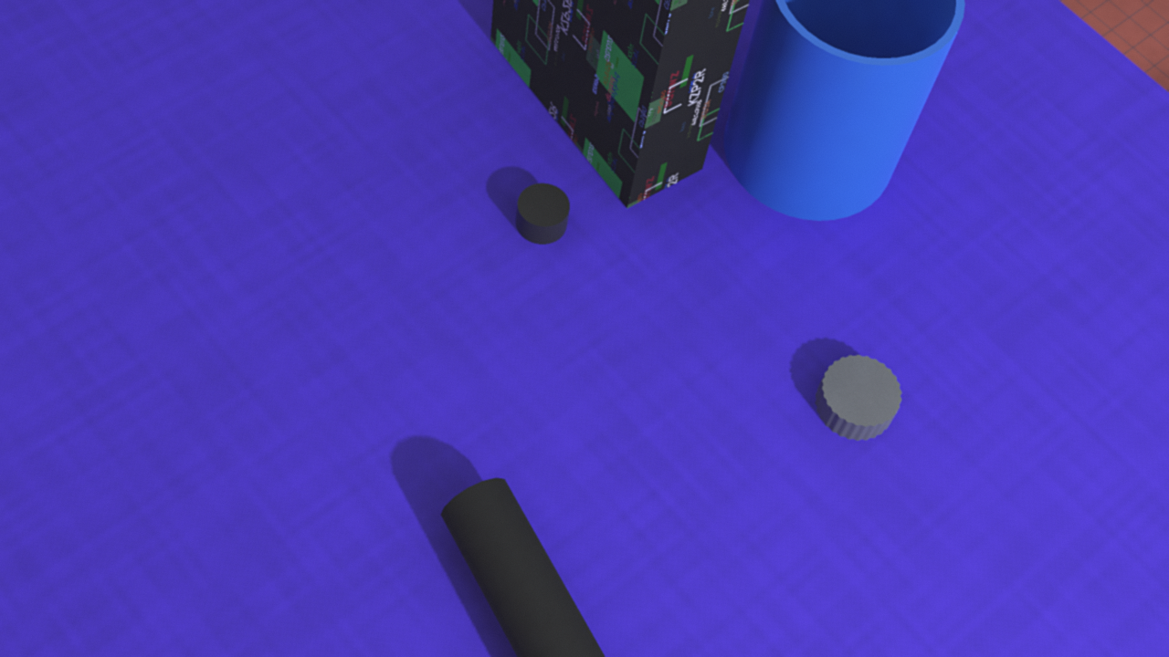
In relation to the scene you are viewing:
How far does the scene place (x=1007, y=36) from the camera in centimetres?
67.6

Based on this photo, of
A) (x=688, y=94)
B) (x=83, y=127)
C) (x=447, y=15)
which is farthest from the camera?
(x=447, y=15)

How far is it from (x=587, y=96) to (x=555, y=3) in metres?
0.037

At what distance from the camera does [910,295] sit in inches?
23.77

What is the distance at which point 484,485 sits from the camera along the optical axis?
0.519 m

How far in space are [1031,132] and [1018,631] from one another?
0.715ft

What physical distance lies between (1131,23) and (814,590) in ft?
4.360

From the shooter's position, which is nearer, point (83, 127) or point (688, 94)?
point (688, 94)

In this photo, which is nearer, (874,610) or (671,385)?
(874,610)

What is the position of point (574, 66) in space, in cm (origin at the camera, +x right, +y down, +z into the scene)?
(-0.4, -9.8, 59.0)

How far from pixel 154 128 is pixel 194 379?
0.112 meters

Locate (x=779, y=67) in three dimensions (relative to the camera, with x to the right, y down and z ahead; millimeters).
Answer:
(69, -92, 560)

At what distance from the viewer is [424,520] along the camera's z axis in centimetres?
53.8

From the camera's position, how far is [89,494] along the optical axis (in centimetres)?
53.1

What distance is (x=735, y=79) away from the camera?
64.9cm

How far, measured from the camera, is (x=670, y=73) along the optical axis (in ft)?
1.790

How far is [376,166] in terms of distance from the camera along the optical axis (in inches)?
23.98
